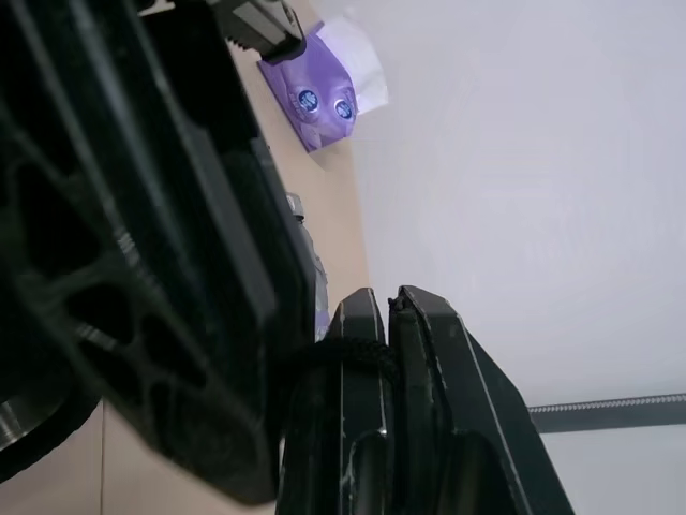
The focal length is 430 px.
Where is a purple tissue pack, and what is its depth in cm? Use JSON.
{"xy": [311, 85], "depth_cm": 44.1}
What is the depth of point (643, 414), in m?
0.615
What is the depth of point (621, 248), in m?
0.596
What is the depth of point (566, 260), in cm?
61.9
